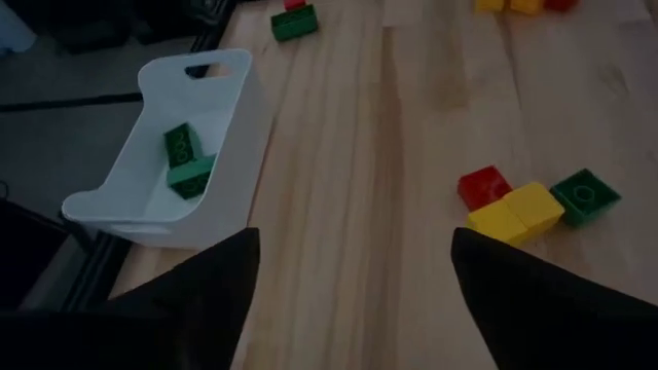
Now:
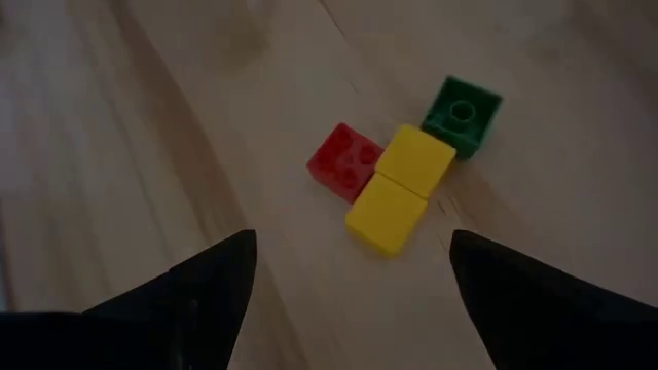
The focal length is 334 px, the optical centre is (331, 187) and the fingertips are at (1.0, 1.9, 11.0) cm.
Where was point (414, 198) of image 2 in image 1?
[520, 224]
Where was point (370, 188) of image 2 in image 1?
[493, 205]
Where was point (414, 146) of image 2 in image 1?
[534, 196]
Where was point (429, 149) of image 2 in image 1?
[544, 202]
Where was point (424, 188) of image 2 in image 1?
[529, 221]
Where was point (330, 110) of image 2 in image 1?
[490, 156]
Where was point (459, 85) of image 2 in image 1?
[590, 177]
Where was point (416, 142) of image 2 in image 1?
[537, 194]
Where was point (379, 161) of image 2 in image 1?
[506, 195]
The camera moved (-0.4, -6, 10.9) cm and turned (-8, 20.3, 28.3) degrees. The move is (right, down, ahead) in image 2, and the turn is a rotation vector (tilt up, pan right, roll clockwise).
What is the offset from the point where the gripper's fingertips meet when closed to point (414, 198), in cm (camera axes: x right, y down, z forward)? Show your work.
In image 1: (520, 224)
Lens distortion: small
With the camera's turn undone = (520, 224) rotated by (8, -20.3, -28.3) degrees = (375, 120)
Disparity in y = 120 - 198 = -78 px
Pixels from centre = 120 - 187 = -67 px
Depth = (focal length · move down - pixels from centre · move ahead) / disparity = (334 · (-6) - (-67) · 10.9) / (-78) = (-2004 - (-730.3)) / (-78) = -1273.7 / (-78) = 16.3 cm
Right of the camera = (x - centre x) · depth / focal length = (414 - 331) · 16.3 / 334 = 4.1 cm
Down from the camera = (y - centre y) · depth / focal length = (198 - 187) · 16.3 / 334 = 0.5 cm
From the fingertips = (right, down, depth) - fingertips = (4.1, 0.5, 16.3) - (1.0, 1.9, 11.0) = (3.1, -1.4, 5.3) cm
Is that point where the fingertips would close? no
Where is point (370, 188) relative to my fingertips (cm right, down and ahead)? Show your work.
In image 1: (493, 205)
Lens distortion: small
With the camera's turn undone = (493, 205) rotated by (8, -20.3, -28.3) degrees = (348, 115)
Disparity in y = 115 - 188 = -73 px
Pixels from centre = 115 - 187 = -72 px
Depth = (focal length · move down - pixels from centre · move ahead) / disparity = (334 · (-6) - (-72) · 10.9) / (-73) = (-2004 - (-784.8)) / (-73) = -1219.2 / (-73) = 16.7 cm
Right of the camera = (x - centre x) · depth / focal length = (370 - 331) · 16.7 / 334 = 1.9 cm
Down from the camera = (y - centre y) · depth / focal length = (188 - 187) · 16.7 / 334 = 0.0 cm
From the fingertips = (right, down, depth) - fingertips = (1.9, 0.0, 16.7) - (1.0, 1.9, 11.0) = (0.9, -1.9, 5.7) cm
Is that point where the fingertips would close? no
